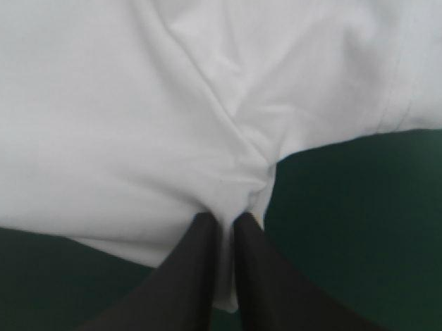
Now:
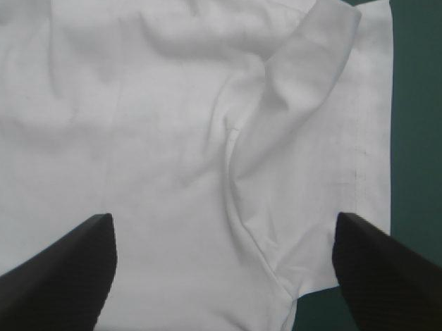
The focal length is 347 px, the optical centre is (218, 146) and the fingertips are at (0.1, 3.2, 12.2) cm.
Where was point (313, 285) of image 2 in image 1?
[306, 140]
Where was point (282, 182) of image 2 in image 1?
out of view
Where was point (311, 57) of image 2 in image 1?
out of view
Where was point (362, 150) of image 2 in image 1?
out of view
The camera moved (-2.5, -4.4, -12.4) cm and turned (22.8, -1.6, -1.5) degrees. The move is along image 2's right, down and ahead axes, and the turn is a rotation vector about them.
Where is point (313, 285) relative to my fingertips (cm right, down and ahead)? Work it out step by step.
In image 1: (306, 140)
Lens distortion: small
With the camera's turn undone = (306, 140) rotated by (-22.8, 1.6, 1.5) degrees = (322, 288)
Disparity in x = 322 − 313 = 9 px, too small to triangulate
Depth ≈ 24.2 cm
Right of the camera ≈ 6.5 cm
Down from the camera ≈ 9.6 cm
Offset = (right, down, depth) − fingertips = (6.5, 9.6, 24.2) − (0.1, 3.2, 12.2) = (6.4, 6.4, 12.0) cm
Between the fingers? no
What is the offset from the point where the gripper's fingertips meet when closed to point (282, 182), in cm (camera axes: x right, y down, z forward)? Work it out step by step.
In image 1: out of view, so can't triangulate
Depth ≈ 25.0 cm
Right of the camera = (x − centre x) × depth ÷ focal length = (282 − 218) × 25.0 ÷ 347 = 4.6 cm
Down from the camera = (y − centre y) × depth ÷ focal length = (182 − 146) × 25.0 ÷ 347 = 2.6 cm
Offset = (right, down, depth) − fingertips = (4.6, 2.6, 25.0) − (0.1, 3.2, 12.2) = (4.5, -0.6, 12.8) cm
Between the fingers? no
